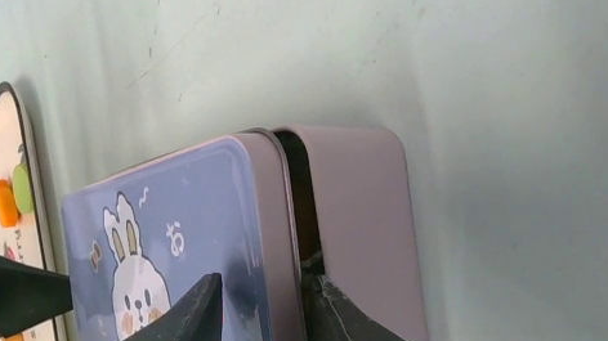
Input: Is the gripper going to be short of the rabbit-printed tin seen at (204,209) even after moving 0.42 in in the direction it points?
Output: Yes.
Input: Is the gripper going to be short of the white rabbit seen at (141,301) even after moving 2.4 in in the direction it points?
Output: No.
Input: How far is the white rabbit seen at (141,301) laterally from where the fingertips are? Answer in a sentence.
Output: Compared with the fingertips, the white rabbit seen at (141,301) sits off to the side by 5.1 cm left.
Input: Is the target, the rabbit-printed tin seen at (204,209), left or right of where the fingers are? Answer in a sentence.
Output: From the hand's current position, the rabbit-printed tin seen at (204,209) is to the left.
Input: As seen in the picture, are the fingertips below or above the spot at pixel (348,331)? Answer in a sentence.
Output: The fingertips appear above the spot at pixel (348,331) in the picture.
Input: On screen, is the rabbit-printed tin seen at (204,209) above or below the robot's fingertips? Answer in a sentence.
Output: The rabbit-printed tin seen at (204,209) appears above the robot's fingertips in the photo.
